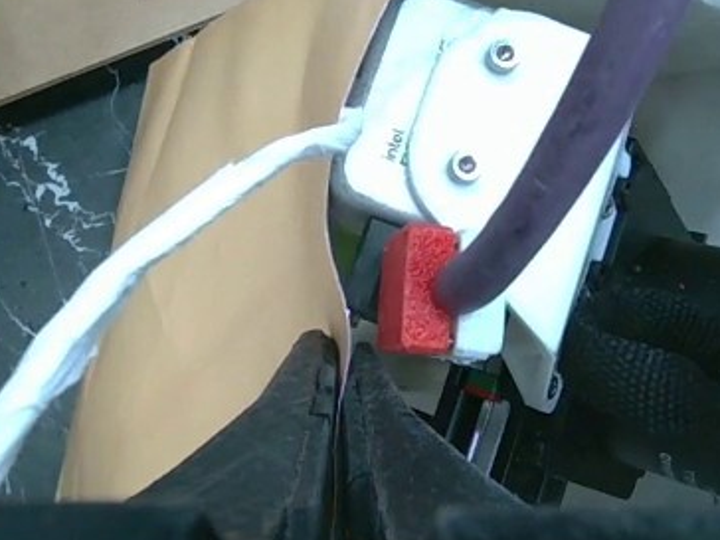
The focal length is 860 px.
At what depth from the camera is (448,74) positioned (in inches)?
5.38

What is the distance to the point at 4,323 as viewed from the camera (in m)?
0.38

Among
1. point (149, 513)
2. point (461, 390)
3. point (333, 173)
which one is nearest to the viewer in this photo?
point (149, 513)

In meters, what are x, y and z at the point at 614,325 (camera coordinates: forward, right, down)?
(0.187, 0.055, 0.012)

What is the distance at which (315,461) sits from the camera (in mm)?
92

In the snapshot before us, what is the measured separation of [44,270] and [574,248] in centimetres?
30.2

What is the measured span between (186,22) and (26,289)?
140mm

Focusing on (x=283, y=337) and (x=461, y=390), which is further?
(x=461, y=390)

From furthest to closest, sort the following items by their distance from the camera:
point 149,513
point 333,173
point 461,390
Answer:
1. point 461,390
2. point 333,173
3. point 149,513

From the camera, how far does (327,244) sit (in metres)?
0.14

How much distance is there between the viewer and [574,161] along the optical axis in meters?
0.10

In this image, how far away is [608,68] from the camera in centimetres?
8.7

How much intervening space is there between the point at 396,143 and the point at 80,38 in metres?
0.28

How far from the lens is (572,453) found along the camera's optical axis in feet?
0.62

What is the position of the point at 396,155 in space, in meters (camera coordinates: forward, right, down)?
(0.136, 0.006, -0.018)

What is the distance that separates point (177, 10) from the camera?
1.248ft

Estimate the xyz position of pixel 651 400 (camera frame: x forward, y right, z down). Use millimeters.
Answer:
(181, 61, 27)

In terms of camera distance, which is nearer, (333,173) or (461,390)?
(333,173)

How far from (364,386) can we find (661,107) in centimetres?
16.7

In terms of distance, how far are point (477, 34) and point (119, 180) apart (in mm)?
294

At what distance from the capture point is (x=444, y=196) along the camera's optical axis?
5.28 inches

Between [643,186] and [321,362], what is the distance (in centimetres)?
10.1
